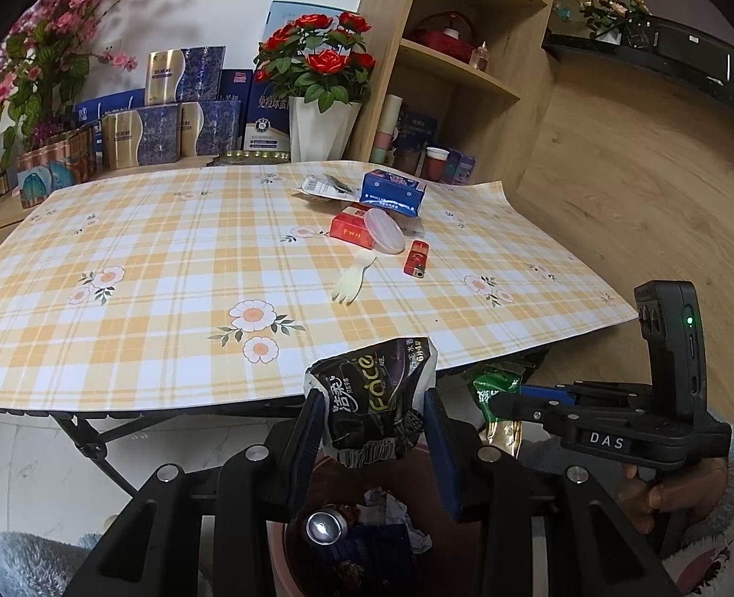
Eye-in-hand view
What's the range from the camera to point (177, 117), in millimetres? 583
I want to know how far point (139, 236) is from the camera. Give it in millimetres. 298
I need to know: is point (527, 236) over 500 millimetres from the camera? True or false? True
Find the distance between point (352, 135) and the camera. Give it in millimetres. 722
